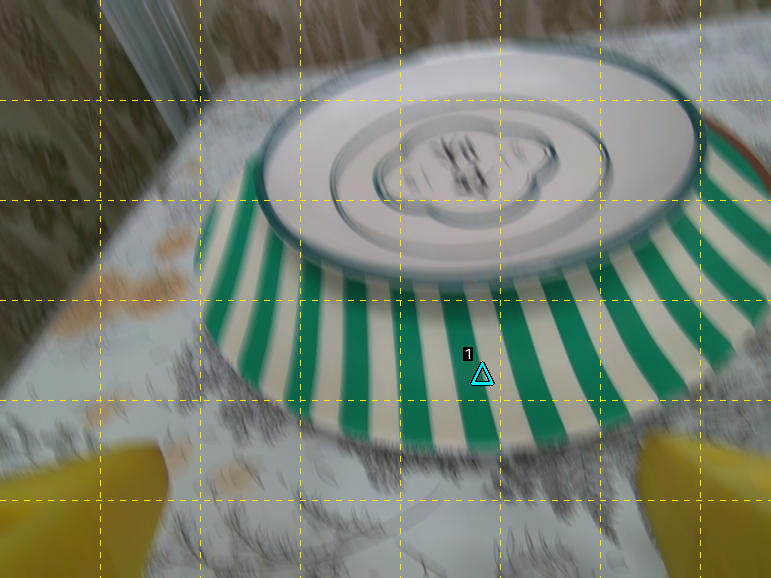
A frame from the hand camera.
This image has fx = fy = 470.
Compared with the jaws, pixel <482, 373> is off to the right.
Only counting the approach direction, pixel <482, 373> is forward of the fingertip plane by 2.4 inches.
